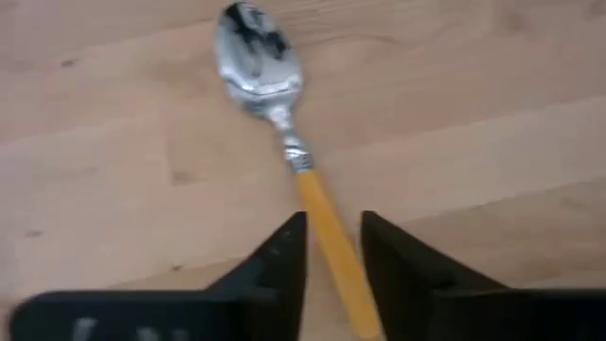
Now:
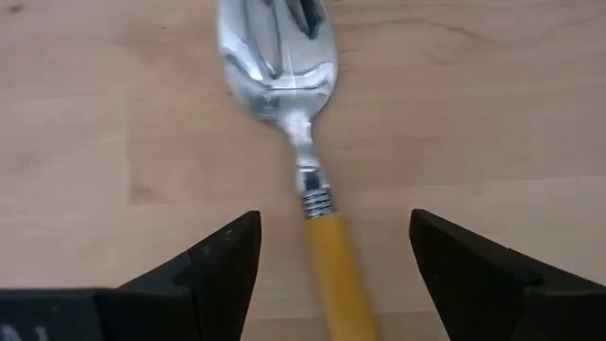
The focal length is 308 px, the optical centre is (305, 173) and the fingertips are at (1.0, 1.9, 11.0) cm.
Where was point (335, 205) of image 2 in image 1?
[314, 165]
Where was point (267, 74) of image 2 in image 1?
[254, 86]
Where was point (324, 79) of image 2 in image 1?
[295, 83]
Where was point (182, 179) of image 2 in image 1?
[206, 164]
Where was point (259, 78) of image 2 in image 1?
[249, 89]
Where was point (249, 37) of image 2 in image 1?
[239, 62]
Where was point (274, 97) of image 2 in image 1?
[261, 100]
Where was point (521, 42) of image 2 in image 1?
[424, 39]
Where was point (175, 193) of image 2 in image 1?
[203, 174]
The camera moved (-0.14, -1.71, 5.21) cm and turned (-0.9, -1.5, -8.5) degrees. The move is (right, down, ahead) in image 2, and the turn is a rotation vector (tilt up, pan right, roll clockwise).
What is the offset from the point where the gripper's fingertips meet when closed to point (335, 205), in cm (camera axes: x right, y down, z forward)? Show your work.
In image 1: (314, 165)
Lens distortion: small
With the camera's turn undone = (314, 165) rotated by (0.9, 1.5, 8.5) degrees = (324, 162)
Parallax in y = 162 - 205 = -43 px
Pixels from centre = 162 - 173 = -11 px
Depth = (focal length × move down - pixels from centre × move ahead) / parallax = (308 × (-1.71) - (-11) × 5.21) / (-43) = (-526.68 - (-57.31)) / (-43) = -469.37 / (-43) = 10.9 cm
Right of the camera = (x - centre x) × depth / focal length = (335 - 305) × 10.9 / 308 = 1.1 cm
Down from the camera = (y - centre y) × depth / focal length = (205 - 173) × 10.9 / 308 = 1.1 cm
Offset = (right, down, depth) - fingertips = (1.1, 1.1, 10.9) - (1.0, 1.9, 11.0) = (0.1, -0.8, -0.1) cm
Is that point where the fingertips would close? yes
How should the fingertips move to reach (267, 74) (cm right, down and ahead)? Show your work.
In image 1: (254, 86)
Lens distortion: small
With the camera's turn undone = (254, 86) rotated by (0.9, 1.5, 8.5) degrees = (276, 75)
Parallax in x = 276 - 267 = 9 px, too small to triangulate
Depth by eye ≈ 10.8 cm
Right of the camera = (x - centre x) × depth / focal length = (267 - 305) × 10.8 / 308 = -1.3 cm
Down from the camera = (y - centre y) × depth / focal length = (74 - 173) × 10.8 / 308 = -3.5 cm
Offset = (right, down, depth) - fingertips = (-1.3, -3.5, 10.8) - (1.0, 1.9, 11.0) = (-2.3, -5.4, -0.2) cm
Is that point where the fingertips would close? no
